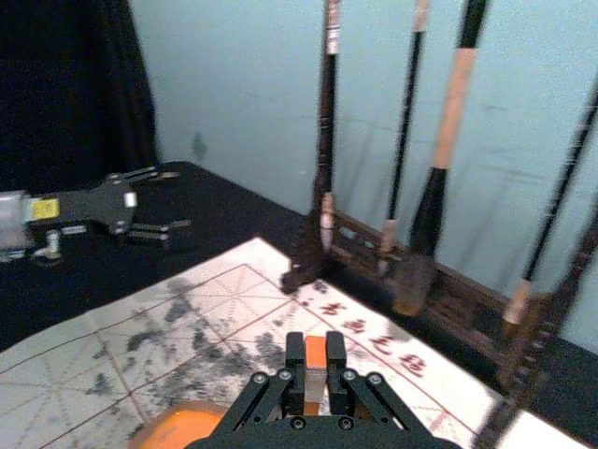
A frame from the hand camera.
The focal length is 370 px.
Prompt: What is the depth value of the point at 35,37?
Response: About 738 millimeters

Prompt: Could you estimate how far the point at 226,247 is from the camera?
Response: About 544 millimeters

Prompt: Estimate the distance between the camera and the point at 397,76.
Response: About 432 millimeters

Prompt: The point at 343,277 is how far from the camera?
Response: About 476 millimeters

